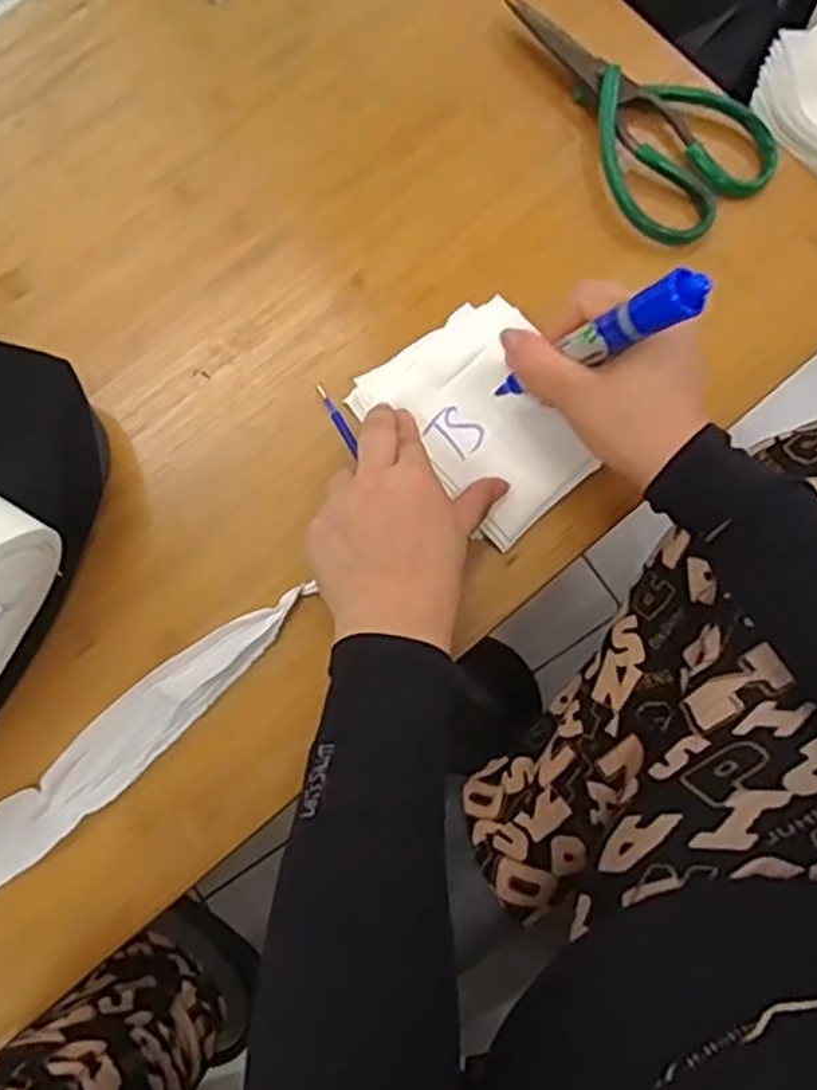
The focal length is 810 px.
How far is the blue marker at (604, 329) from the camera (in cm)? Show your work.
Edges: (503, 395), (706, 273)
Physical span across the view ~ 11.2 cm
Span in pixels = sqrt((706 - 503)**2 + (395 - 273)**2) = 237 px
Depth = focal length * physical span / span in pixels = 810 * 11.2 / 237 = 38.3 cm
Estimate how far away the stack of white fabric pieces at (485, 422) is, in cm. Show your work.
Edges: (414, 341), (561, 499)
Physical span across the view ~ 12.0 cm
Span in pixels = sqrt((561 - 414)**2 + (499 - 341)**2) = 216 px
Depth = focal length * physical span / span in pixels = 810 * 12.0 / 216 = 45.0 cm
